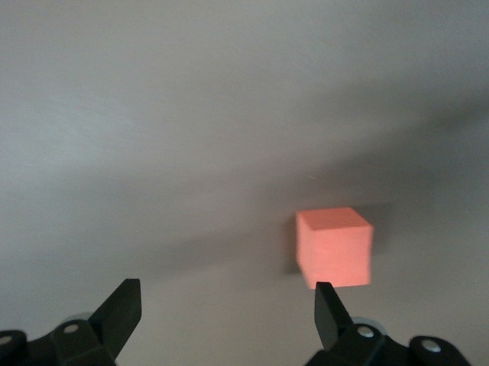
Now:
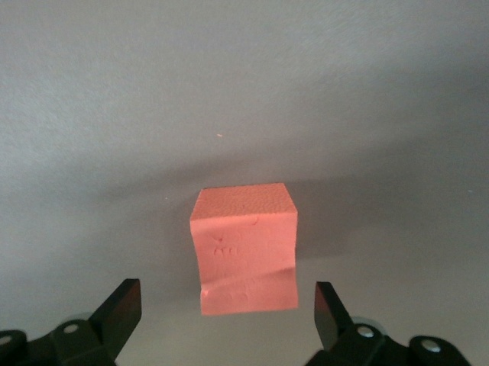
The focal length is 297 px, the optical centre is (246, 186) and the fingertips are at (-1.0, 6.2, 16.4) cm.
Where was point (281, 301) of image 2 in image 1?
[359, 280]
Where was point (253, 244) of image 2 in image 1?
[345, 246]
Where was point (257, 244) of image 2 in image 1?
[347, 246]
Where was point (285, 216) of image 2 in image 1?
[365, 229]
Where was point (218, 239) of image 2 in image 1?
[326, 244]
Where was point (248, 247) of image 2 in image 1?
[343, 248]
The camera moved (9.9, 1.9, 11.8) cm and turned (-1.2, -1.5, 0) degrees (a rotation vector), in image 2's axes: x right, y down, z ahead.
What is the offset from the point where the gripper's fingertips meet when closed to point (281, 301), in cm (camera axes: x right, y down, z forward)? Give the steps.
In image 1: (359, 280)
Lens distortion: small
With the camera's turn undone = (359, 280) rotated by (1.2, 1.5, 0) degrees = (367, 274)
Shift in x = 367 − 281 = 86 px
Pixels from centre = 367 − 246 = 121 px
Depth = (focal length × move right − pixels from centre × move ahead) ÷ shift = (297 × 9.9 − 121 × 11.8) ÷ 86 = (2940.3 − 1427.8) ÷ 86 = 1512.5 ÷ 86 = 17.6 cm
Right of the camera = (x − centre x) × depth ÷ focal length = (281 − 246) × 17.6 ÷ 297 = 2.1 cm
Down from the camera = (y − centre y) × depth ÷ focal length = (301 − 186) × 17.6 ÷ 297 = 6.8 cm
Offset = (right, down, depth) − fingertips = (2.1, 6.8, 17.6) − (-1.0, 6.2, 16.4) = (3.1, 0.6, 1.2) cm
Would closing now pinch that exact spot? maybe
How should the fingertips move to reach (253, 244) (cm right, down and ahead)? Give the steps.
In image 1: (345, 246)
Lens distortion: small
With the camera's turn undone = (345, 246) rotated by (1.2, 1.5, 0) degrees = (353, 240)
Shift in x = 353 − 253 = 100 px
Pixels from centre = 353 − 246 = 107 px
Depth = (focal length × move right − pixels from centre × move ahead) ÷ shift = (297 × 9.9 − 107 × 11.8) ÷ 100 = (2940.3 − 1262.6) ÷ 100 = 1677.7 ÷ 100 = 16.8 cm
Right of the camera = (x − centre x) × depth ÷ focal length = (253 − 246) × 16.8 ÷ 297 = 0.4 cm
Down from the camera = (y − centre y) × depth ÷ focal length = (244 − 186) × 16.8 ÷ 297 = 3.3 cm
Offset = (right, down, depth) − fingertips = (0.4, 3.3, 16.8) − (-1.0, 6.2, 16.4) = (1.4, -2.9, 0.4) cm
Would closing now pinch that exact spot? no
